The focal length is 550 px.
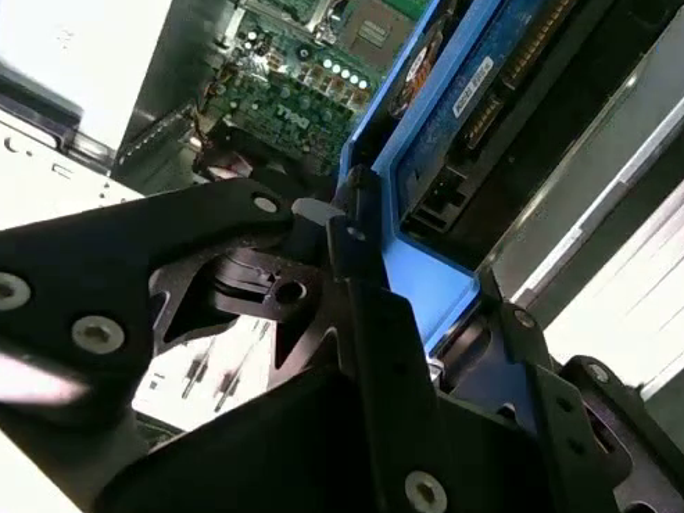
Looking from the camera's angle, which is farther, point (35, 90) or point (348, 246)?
point (35, 90)

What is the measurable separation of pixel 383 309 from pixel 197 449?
4.0cm

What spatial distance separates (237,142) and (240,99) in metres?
0.07

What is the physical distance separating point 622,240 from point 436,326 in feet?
0.64

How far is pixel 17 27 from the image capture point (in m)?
0.27

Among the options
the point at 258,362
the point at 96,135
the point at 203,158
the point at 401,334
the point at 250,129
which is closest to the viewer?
the point at 401,334

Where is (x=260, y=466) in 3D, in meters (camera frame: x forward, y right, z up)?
(0.067, -0.010, -0.026)

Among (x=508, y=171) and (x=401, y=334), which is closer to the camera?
(x=401, y=334)

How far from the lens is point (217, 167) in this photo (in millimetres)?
343

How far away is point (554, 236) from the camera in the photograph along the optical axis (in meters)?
0.31

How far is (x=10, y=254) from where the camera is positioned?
0.241ft

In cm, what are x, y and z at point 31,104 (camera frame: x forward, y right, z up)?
(28.6, -15.8, 7.7)

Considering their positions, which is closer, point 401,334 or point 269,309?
point 401,334

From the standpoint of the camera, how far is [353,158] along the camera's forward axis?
0.21 meters

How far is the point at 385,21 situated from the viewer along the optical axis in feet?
1.27

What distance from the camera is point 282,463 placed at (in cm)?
6.8

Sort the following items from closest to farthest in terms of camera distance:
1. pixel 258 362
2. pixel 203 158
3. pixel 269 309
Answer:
pixel 269 309 < pixel 203 158 < pixel 258 362

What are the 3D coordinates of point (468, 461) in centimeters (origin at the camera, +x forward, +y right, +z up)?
(8.0, 1.9, -3.0)

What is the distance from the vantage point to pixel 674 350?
524 mm

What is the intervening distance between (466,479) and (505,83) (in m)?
0.09

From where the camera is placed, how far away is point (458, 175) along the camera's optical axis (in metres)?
0.13

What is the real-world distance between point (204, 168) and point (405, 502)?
0.30m

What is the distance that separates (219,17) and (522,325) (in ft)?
1.06
